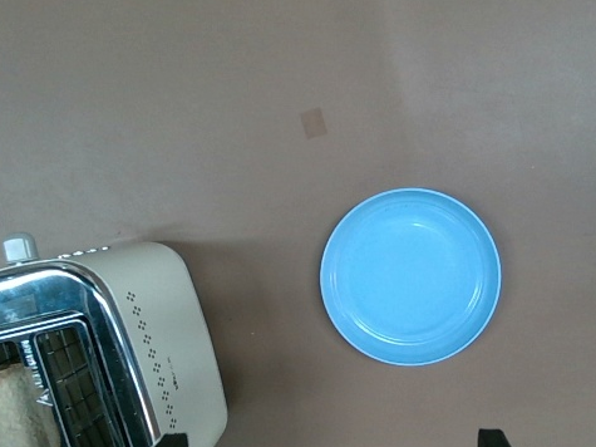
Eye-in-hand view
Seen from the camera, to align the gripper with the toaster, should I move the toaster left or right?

right

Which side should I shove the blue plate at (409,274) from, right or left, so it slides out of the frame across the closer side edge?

left

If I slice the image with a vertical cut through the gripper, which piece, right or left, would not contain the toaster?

right

